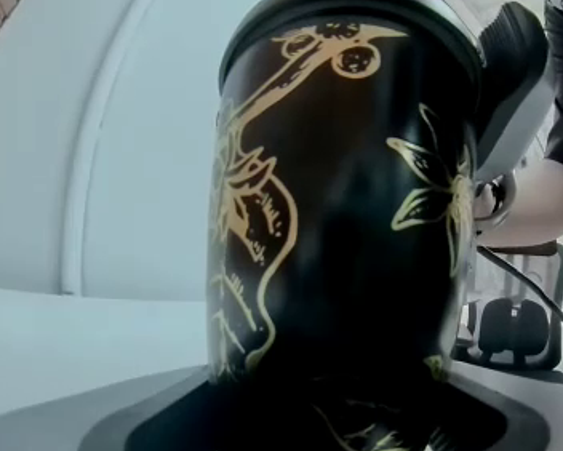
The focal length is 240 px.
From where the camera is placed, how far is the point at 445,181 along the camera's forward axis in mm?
66

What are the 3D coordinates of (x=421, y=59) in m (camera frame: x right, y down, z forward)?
(0.045, -0.058, 0.066)

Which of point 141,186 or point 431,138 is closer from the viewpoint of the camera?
point 431,138

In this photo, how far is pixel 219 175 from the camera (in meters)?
0.090

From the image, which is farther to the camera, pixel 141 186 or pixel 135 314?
pixel 141 186

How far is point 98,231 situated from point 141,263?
0.115 meters

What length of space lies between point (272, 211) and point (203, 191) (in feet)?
1.727

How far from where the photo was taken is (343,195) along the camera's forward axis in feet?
0.212

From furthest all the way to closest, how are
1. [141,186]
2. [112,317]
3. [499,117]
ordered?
1. [141,186]
2. [112,317]
3. [499,117]

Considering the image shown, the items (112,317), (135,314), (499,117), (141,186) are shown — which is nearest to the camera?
(499,117)

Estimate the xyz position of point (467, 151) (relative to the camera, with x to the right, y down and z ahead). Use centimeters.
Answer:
(6.7, -2.9, 7.3)

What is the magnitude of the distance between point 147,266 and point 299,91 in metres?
0.542

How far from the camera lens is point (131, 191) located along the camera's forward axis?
1.640ft

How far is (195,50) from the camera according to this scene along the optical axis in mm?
558

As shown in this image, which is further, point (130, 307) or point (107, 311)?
point (130, 307)

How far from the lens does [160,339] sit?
30.0 centimetres

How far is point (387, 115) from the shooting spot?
0.065 m

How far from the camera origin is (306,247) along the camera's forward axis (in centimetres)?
6.6

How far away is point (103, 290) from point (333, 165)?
1.916 ft

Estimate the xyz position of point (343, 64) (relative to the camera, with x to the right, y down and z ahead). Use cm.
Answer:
(1.8, -5.1, 6.8)

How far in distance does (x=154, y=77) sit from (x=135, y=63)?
6.5 cm

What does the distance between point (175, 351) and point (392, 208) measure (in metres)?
0.316

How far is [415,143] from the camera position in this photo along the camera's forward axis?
65 mm
